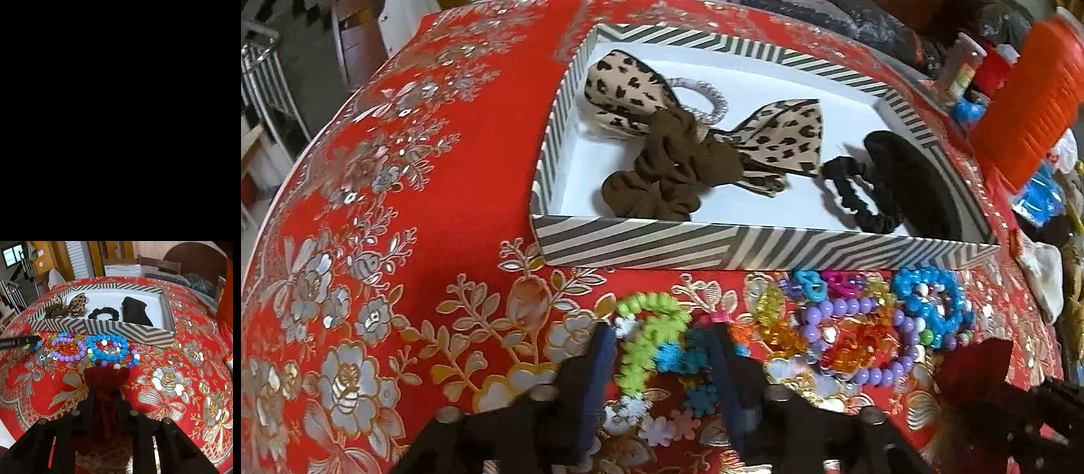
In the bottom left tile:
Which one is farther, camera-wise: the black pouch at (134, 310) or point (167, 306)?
point (167, 306)
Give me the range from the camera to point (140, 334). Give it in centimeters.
16.0 cm
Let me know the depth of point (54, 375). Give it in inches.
5.8 in
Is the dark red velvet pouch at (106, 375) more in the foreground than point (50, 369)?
yes
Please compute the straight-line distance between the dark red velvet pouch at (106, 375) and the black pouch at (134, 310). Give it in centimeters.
11.8 cm
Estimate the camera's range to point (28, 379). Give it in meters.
0.144 m
